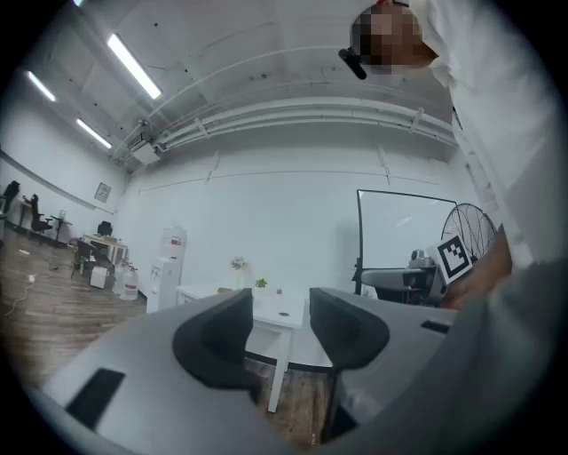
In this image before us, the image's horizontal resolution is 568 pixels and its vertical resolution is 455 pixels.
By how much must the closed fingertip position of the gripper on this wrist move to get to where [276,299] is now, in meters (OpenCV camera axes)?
(-0.049, 0.558, 0.880)

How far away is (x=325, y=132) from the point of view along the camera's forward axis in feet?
5.799

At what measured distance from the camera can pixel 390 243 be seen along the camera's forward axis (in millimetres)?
868

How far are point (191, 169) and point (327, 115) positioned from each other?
7.922 ft

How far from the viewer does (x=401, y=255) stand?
0.819m

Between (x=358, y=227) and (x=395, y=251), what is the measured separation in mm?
463

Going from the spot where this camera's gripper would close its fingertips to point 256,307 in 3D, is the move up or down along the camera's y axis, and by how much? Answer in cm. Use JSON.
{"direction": "down", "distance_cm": 47.6}

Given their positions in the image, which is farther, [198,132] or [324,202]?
[198,132]

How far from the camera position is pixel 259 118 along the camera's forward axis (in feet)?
4.769

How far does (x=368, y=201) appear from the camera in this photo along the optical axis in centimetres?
100.3

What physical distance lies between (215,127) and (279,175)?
4.142 ft

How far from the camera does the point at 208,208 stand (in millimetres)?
1704

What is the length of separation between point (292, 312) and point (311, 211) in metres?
0.990

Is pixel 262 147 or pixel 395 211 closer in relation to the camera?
pixel 395 211

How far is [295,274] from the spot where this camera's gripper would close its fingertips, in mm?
1209

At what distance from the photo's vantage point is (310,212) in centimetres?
139.8

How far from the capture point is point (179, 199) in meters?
1.916

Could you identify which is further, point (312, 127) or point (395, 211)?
point (312, 127)

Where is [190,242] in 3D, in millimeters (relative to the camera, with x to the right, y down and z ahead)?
(-1240, 244, 1599)

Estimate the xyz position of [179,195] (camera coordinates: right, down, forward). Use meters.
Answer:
(-1.755, -0.489, 1.945)

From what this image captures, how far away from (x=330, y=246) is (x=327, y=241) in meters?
0.059

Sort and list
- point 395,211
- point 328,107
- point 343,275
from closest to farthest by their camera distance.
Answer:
point 395,211
point 343,275
point 328,107

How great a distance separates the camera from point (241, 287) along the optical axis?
1.286 m

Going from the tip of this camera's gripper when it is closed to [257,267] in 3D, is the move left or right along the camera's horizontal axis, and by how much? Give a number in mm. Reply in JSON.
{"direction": "left", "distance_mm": 253}

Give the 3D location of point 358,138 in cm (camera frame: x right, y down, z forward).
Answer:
(114.9, -129.5, 163.3)

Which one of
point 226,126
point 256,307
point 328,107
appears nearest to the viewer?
point 256,307

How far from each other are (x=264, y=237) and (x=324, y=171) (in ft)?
3.483
